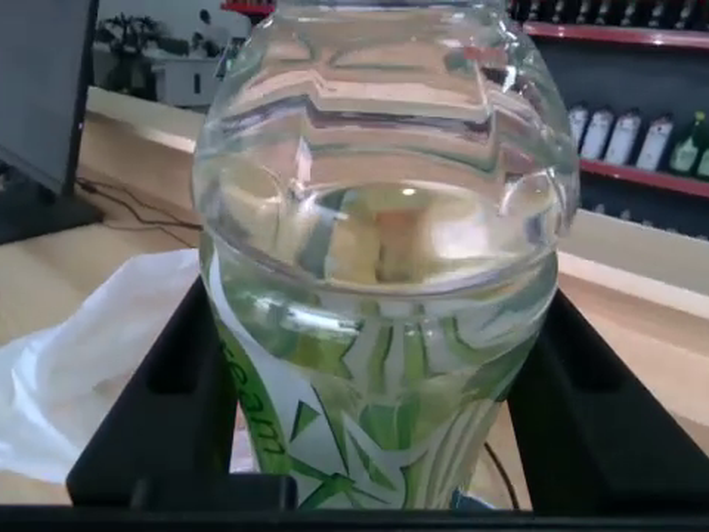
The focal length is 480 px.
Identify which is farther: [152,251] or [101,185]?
[101,185]

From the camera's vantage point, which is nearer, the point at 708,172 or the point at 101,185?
the point at 101,185

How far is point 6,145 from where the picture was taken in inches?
29.28

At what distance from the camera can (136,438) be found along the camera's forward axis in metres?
0.068

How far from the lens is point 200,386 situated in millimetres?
79

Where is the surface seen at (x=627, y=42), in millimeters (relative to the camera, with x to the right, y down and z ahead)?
(897, -740, 1663)

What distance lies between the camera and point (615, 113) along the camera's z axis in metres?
1.827

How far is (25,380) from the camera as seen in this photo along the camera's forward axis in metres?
0.373

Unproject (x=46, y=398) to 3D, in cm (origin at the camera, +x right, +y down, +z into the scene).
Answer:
(-24.4, 10.5, 37.9)

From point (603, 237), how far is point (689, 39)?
149.5 centimetres

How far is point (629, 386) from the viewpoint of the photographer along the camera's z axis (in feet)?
0.268

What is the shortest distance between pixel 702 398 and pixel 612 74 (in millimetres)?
1645

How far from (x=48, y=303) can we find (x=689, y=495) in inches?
26.75

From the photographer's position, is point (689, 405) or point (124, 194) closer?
point (689, 405)

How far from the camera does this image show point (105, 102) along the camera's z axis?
35.03 inches

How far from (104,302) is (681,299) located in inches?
19.41

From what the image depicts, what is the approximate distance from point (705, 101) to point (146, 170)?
1772mm

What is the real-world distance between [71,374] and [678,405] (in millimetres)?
589

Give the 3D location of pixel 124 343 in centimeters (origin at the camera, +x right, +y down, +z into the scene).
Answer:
(-22.9, 7.7, 48.1)

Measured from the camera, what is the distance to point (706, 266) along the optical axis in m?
0.442

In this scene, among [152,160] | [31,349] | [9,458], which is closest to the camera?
[9,458]

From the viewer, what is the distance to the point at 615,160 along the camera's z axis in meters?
1.772

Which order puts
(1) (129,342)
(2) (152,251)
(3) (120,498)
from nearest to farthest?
(3) (120,498) < (1) (129,342) < (2) (152,251)
